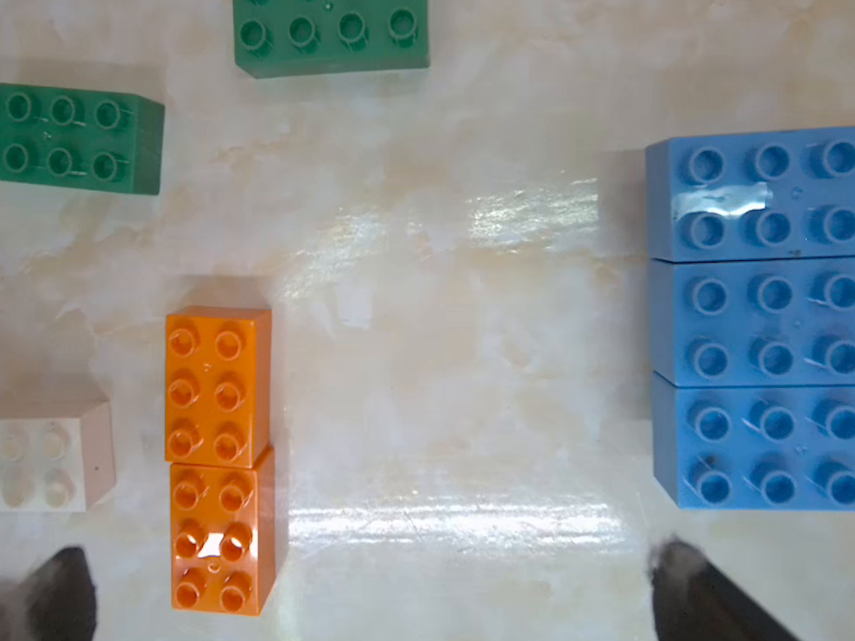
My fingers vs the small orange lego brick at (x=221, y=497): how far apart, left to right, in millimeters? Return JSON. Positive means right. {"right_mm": -48}
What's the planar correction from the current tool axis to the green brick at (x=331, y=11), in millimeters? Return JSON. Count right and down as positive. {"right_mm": -12, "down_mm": -70}
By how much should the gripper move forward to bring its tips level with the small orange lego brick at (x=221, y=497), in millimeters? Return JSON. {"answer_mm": 77}
